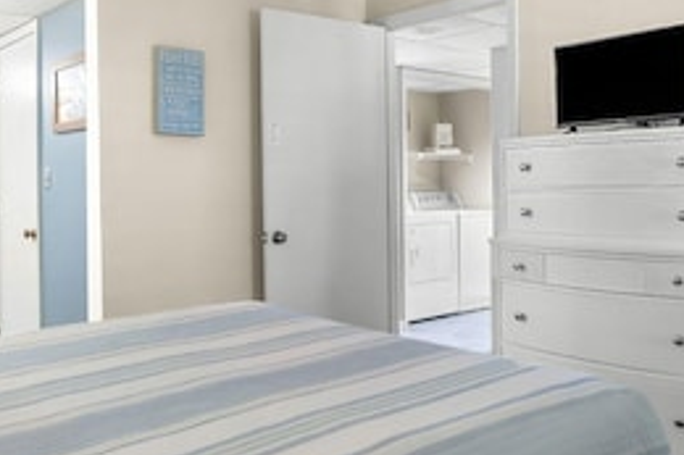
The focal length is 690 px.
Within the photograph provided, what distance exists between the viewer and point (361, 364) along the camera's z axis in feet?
5.69

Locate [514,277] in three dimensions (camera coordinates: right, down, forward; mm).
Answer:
(678, 194, 2835)

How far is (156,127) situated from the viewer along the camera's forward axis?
3.25 metres

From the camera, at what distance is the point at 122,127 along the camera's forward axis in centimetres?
314

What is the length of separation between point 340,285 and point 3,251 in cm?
245

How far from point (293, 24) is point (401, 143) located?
3.40ft

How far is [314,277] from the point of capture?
3.78 meters

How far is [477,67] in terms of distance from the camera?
6228 mm

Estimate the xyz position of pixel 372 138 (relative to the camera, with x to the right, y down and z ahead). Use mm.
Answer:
(158, -534, 4031)

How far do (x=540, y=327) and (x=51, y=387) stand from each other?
1.87 metres

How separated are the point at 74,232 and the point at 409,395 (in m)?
2.87

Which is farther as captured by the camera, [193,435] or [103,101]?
[103,101]

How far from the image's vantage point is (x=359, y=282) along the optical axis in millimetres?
3967

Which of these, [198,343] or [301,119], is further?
[301,119]

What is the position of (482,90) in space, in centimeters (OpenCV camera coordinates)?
(136, -137, 688)

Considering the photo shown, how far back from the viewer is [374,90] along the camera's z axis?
4.03 m

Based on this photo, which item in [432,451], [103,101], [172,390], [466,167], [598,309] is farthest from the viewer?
[466,167]

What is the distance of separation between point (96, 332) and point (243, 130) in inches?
71.0

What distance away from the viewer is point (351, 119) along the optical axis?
392cm

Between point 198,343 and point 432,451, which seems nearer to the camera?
point 432,451

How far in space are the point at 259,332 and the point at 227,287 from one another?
1.53 meters

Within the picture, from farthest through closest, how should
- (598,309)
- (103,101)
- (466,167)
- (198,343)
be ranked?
(466,167) > (103,101) > (598,309) > (198,343)

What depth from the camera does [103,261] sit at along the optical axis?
3.08m
